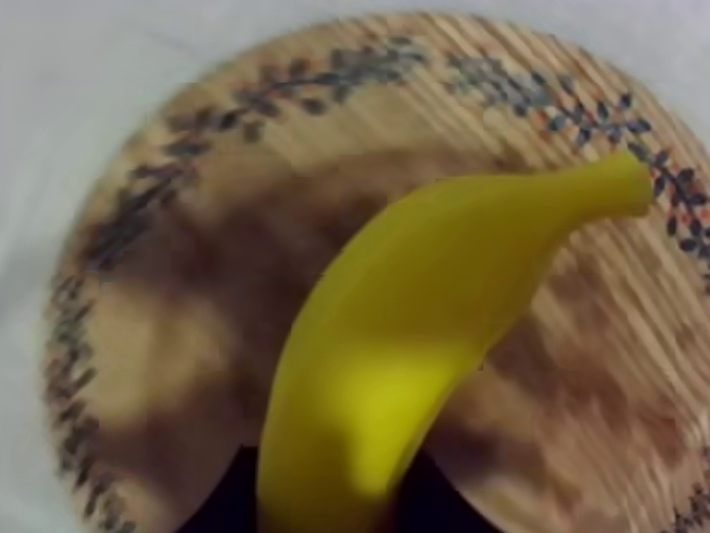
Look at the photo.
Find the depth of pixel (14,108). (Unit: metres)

From the lens, pixel (14,108) is about 0.248 metres away.

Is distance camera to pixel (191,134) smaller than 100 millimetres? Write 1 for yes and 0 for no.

0

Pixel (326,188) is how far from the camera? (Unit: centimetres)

The camera sees pixel (326,188) at a depth of 24.9 centimetres.

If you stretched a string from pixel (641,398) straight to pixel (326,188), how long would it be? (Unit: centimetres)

The Euclidean distance from pixel (641,398) to pixel (326,188) measures 17.7 centimetres.

